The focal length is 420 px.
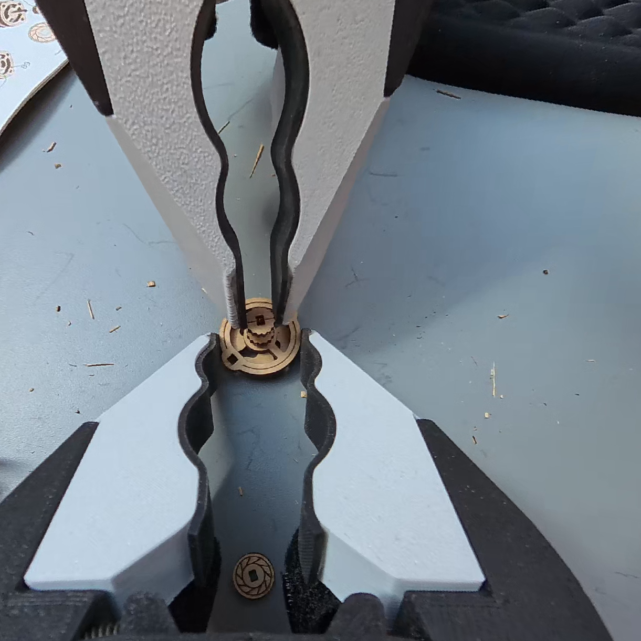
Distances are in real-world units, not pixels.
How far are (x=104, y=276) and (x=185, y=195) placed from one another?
0.08 m

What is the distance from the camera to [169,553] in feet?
0.20

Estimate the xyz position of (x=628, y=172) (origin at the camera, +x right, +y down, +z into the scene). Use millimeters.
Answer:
(124, -59, 205)

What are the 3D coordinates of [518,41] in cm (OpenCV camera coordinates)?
(7.7, -11.1, 20.2)

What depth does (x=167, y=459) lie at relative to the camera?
78 mm

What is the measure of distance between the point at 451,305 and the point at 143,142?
0.12 m

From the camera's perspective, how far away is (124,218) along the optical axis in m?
0.17

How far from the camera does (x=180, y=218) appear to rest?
10.7 cm

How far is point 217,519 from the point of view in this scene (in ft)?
0.42

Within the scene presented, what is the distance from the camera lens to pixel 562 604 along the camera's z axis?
6.1 cm

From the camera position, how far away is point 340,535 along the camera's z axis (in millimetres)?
66

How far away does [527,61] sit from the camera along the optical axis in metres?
0.20

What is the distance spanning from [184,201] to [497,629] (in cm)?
10.3

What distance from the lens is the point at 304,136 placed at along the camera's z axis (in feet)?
0.35

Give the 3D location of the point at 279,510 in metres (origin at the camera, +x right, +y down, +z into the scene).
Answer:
(-0.014, 0.063, 0.132)
